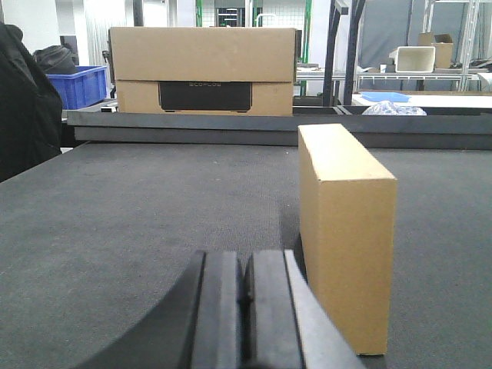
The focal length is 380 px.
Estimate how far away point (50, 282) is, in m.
0.41
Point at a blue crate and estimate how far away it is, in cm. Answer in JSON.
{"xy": [81, 88], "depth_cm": 163.5}
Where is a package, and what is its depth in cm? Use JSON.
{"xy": [171, 69], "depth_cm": 97.3}
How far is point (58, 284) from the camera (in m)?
0.41
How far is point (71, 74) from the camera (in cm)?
171.7
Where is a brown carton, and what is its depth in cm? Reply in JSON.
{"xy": [347, 188], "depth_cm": 26.9}
